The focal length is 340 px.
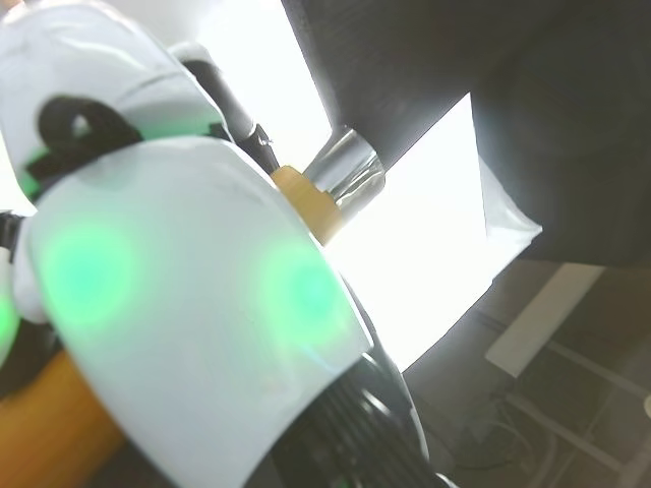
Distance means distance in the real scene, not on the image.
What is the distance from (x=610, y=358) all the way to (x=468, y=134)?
215.9 centimetres

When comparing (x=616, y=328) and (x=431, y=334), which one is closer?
(x=431, y=334)

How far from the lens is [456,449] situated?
205.7 cm

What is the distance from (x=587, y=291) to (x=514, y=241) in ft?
5.94

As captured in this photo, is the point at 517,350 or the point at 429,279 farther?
the point at 517,350

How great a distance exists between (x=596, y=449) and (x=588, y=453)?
0.05 m

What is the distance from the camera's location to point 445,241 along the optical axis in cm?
60.3

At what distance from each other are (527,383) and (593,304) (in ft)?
2.15

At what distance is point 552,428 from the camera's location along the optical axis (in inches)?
76.84

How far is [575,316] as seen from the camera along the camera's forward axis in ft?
6.81

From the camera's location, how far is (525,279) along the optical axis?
2.09 m

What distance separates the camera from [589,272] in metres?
2.06

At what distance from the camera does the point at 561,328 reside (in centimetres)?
207.8

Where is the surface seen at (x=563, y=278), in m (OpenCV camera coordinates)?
(1.408, 0.029, 2.075)

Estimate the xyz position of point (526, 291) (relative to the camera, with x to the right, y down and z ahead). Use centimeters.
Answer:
(117.5, 11.2, 208.7)

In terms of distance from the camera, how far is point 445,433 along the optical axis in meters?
2.07

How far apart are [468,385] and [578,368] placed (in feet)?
2.20

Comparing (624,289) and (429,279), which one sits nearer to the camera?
(429,279)

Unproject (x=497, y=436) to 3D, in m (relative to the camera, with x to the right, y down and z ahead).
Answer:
(0.977, 1.004, 2.027)

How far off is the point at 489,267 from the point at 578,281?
1.78m

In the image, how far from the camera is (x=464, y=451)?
6.716 feet
